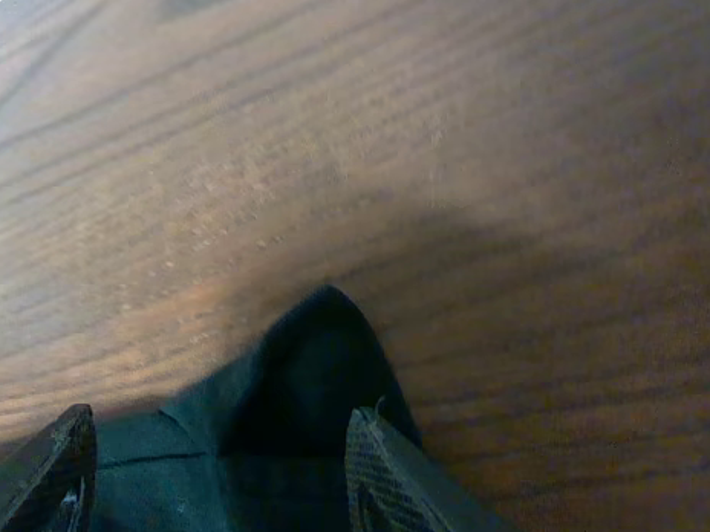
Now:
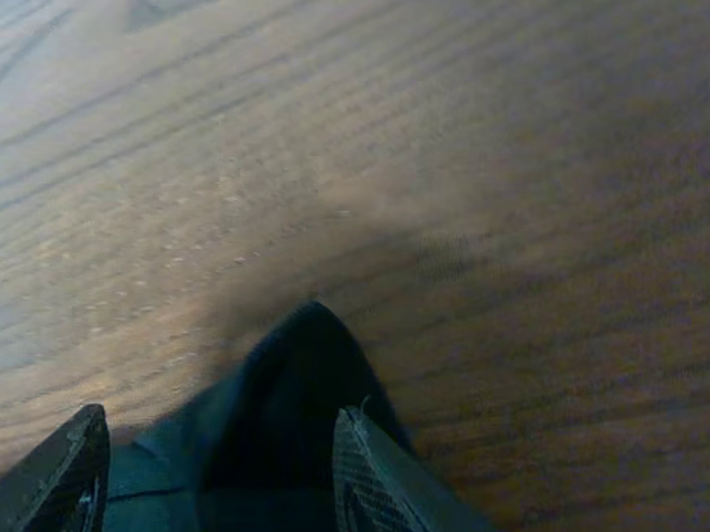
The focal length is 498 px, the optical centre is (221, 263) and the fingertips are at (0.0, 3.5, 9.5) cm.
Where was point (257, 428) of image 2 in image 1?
[272, 402]
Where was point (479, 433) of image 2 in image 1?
[480, 413]
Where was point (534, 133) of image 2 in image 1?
[552, 130]
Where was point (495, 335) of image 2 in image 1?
[503, 322]
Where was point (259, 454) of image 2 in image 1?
[274, 425]
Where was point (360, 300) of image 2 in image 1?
[376, 285]
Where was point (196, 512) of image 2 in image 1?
[215, 475]
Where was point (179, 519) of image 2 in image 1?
[199, 480]
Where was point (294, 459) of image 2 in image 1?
[306, 430]
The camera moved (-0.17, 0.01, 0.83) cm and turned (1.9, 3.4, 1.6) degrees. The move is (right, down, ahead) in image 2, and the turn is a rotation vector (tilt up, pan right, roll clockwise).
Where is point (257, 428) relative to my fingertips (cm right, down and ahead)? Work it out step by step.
Match in image 1: (272, 402)
Lens distortion: small
Corrected for the turn = (272, 402) rotated by (-1.9, -3.4, -1.6) degrees = (247, 418)
Shift in x = 247 - 257 = -10 px
Pixels from centre = 247 - 221 = 26 px
Depth = (focal length × move right - pixels from centre × move ahead) / shift = (498 × (-0.17) - 26 × 0.83) / (-10) = (-84.66 - 21.58) / (-10) = -106.24 / (-10) = 10.6 cm
Right of the camera = (x - centre x) × depth / focal length = (257 - 221) × 10.6 / 498 = 0.8 cm
Down from the camera = (y - centre y) × depth / focal length = (428 - 263) × 10.6 / 498 = 3.5 cm
Offset = (right, down, depth) - fingertips = (0.8, 3.5, 10.6) - (0.0, 3.5, 9.5) = (0.8, 0.0, 1.1) cm
Between the fingers? maybe
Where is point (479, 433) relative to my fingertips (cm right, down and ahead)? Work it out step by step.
Match in image 1: (480, 413)
Lens distortion: small
Corrected for the turn = (480, 413) rotated by (-1.9, -3.4, -1.6) degrees = (450, 420)
Shift in x = 450 - 479 = -29 px
Pixels from centre = 450 - 221 = 229 px
Depth = (focal length × move right - pixels from centre × move ahead) / shift = (498 × (-0.17) - 229 × 0.83) / (-29) = (-84.66 - 190.07) / (-29) = -274.73 / (-29) = 9.5 cm
Right of the camera = (x - centre x) × depth / focal length = (479 - 221) × 9.5 / 498 = 4.9 cm
Down from the camera = (y - centre y) × depth / focal length = (433 - 263) × 9.5 / 498 = 3.2 cm
Offset = (right, down, depth) - fingertips = (4.9, 3.2, 9.5) - (0.0, 3.5, 9.5) = (4.9, -0.3, 0.0) cm
Between the fingers? maybe
